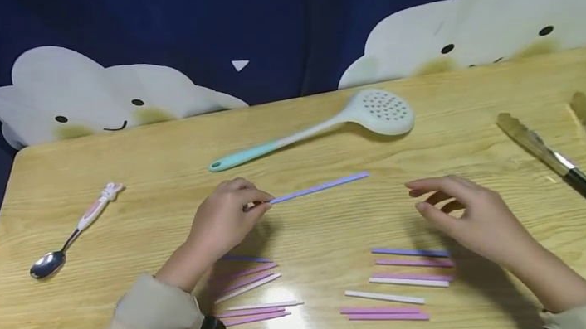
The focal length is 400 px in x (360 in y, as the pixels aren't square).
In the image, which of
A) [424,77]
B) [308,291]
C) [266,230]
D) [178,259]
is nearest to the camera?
[178,259]

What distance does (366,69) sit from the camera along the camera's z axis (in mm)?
669

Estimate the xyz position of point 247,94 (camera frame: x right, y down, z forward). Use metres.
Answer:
(-0.074, -0.123, 0.647)

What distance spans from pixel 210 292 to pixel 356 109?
35.0cm

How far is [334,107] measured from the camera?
0.664m

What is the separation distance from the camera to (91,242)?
53.0cm

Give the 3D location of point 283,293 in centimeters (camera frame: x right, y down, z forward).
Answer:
(-1.1, 17.4, 46.9)

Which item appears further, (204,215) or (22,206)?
(22,206)

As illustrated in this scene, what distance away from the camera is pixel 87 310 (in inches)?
18.44

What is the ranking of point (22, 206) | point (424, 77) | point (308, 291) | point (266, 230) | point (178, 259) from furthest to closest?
point (424, 77) > point (22, 206) > point (266, 230) > point (308, 291) > point (178, 259)

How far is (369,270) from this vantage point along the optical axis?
48.4 centimetres

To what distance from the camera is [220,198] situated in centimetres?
41.2

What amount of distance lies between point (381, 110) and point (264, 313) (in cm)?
35.2

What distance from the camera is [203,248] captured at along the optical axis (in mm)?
386

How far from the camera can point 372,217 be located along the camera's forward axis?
1.732 feet

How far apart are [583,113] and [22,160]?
861 mm

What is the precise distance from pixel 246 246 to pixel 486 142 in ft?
1.201

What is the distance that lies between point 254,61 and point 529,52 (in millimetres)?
427

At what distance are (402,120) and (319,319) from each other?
1.093 feet

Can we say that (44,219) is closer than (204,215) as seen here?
No

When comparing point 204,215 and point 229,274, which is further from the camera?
point 229,274

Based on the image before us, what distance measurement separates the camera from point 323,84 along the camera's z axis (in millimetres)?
671

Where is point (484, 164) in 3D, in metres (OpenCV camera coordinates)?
(0.251, 0.003, 0.572)
